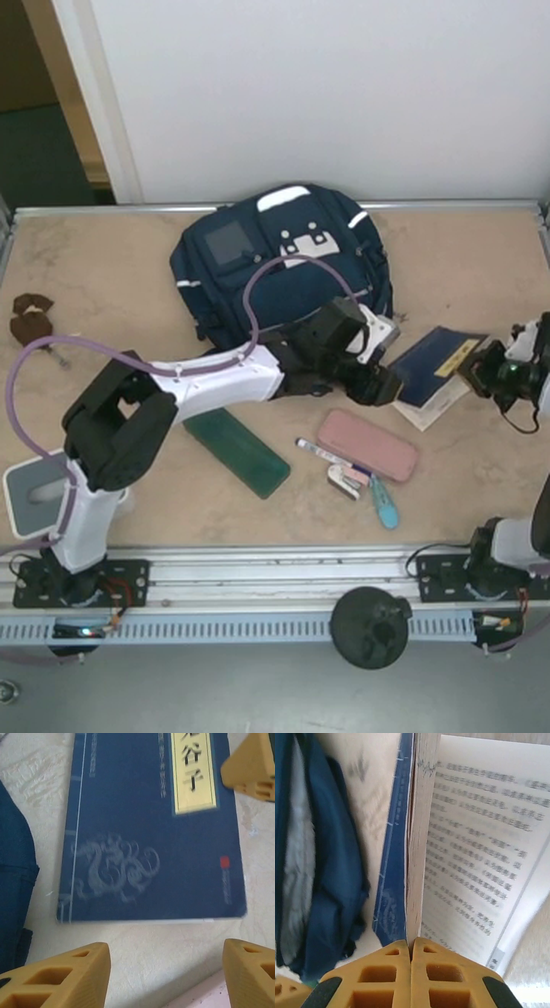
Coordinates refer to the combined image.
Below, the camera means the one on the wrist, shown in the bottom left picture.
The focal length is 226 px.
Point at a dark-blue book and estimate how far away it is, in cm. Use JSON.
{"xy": [147, 829], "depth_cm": 16.6}
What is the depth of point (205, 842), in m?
0.151
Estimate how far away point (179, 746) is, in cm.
17.3
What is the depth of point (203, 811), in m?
0.157
